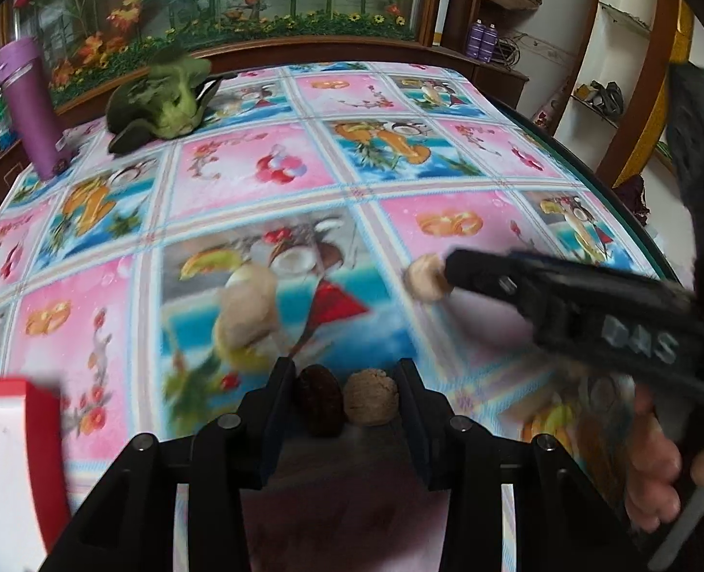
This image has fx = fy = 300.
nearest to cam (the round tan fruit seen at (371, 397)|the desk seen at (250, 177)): The round tan fruit
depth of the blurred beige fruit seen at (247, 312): 11.6 centimetres
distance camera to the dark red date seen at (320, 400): 10.4 centimetres
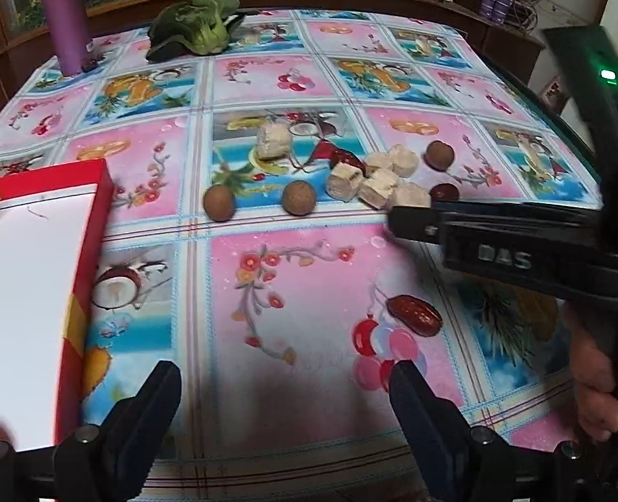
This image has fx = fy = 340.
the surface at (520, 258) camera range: 10.0 centimetres
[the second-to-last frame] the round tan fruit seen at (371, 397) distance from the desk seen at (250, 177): 17.9 centimetres
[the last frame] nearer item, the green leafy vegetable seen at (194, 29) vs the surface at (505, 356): The surface at (505, 356)
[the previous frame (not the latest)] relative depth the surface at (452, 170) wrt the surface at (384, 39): -69.4 centimetres
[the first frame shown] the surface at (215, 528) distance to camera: 3.9 centimetres
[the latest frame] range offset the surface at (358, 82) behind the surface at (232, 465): 22.6 centimetres
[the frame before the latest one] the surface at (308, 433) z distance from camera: 10.9 centimetres
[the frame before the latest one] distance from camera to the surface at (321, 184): 20.3 centimetres
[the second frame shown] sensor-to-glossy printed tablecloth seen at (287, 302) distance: 17.7 centimetres
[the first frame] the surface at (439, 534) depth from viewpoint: 8.6 centimetres
